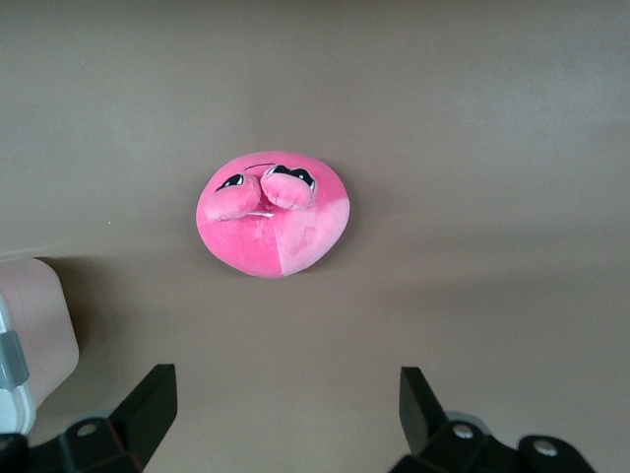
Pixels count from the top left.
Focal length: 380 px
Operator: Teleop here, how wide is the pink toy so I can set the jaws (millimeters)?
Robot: 165 mm
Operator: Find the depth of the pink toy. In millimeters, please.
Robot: 402 mm
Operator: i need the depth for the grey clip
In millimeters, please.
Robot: 429 mm
